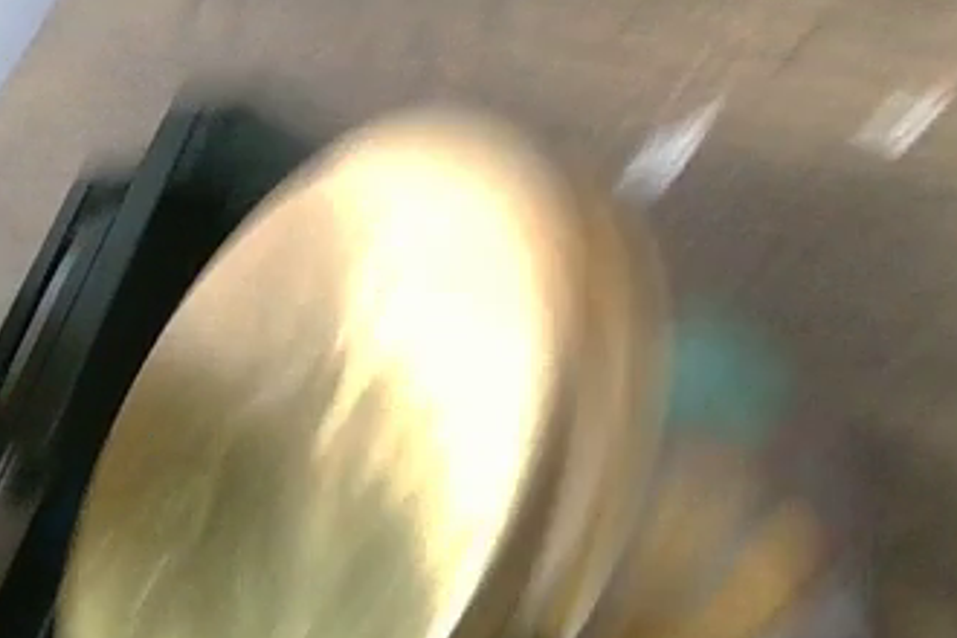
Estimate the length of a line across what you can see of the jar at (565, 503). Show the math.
Real size ≈ 9.7 cm
Edge pixels: (100, 459), (845, 531)
Apparent size = √((845 − 100)² + (531 − 459)²) = 748 px
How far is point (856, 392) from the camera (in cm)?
15.1
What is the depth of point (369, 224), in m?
0.130
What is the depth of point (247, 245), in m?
0.149
